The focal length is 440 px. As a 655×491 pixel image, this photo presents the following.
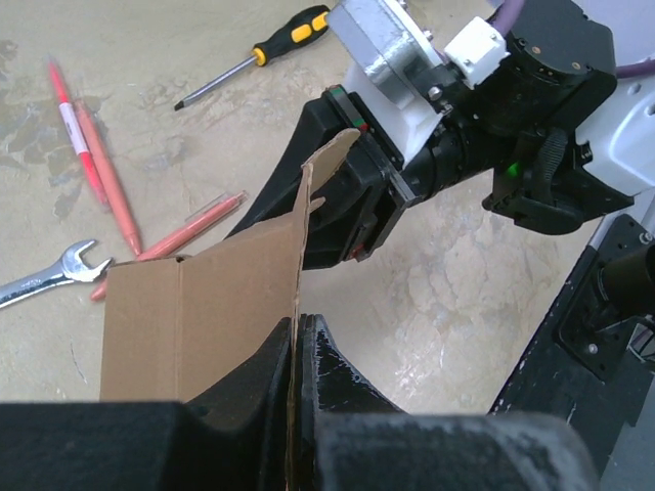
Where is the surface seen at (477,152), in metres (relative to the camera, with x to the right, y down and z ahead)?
(0.093, -0.057, 0.271)

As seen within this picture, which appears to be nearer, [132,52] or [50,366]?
[50,366]

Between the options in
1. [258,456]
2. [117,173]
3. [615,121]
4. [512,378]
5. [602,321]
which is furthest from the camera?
[602,321]

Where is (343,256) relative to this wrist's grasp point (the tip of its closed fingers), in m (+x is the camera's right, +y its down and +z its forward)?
(0.018, -0.019, 0.137)

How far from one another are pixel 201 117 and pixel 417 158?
23.7cm

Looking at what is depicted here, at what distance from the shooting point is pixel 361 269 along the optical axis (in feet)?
1.300

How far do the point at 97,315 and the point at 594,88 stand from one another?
1.138ft

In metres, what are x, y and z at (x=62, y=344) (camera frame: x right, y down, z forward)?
(-0.187, 0.070, 0.307)

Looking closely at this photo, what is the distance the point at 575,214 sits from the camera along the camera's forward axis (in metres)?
0.283

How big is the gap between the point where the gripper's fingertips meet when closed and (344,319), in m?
0.231

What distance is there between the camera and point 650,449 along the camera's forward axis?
0.410 m

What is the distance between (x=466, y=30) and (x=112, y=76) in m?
0.333

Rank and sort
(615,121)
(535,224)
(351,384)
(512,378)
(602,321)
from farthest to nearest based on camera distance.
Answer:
(602,321) → (512,378) → (535,224) → (615,121) → (351,384)

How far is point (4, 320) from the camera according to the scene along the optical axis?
30.1 centimetres

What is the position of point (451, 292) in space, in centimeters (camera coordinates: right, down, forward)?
(11.8, 4.4, 41.6)

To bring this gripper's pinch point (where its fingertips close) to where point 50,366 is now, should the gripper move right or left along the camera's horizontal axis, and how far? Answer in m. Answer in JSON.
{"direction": "left", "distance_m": 0.183}

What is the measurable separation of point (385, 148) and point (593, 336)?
1.125 feet

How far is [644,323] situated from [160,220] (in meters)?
0.489

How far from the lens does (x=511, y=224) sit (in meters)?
0.467

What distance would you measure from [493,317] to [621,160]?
8.21 inches

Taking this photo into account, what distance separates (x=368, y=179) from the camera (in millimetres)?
211

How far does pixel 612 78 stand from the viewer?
8.63 inches

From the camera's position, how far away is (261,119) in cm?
42.0

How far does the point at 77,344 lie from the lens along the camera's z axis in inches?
12.19

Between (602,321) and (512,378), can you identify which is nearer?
(512,378)

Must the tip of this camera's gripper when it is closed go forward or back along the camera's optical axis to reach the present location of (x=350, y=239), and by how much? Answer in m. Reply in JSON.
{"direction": "forward", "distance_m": 0.118}

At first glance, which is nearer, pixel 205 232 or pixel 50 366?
pixel 50 366
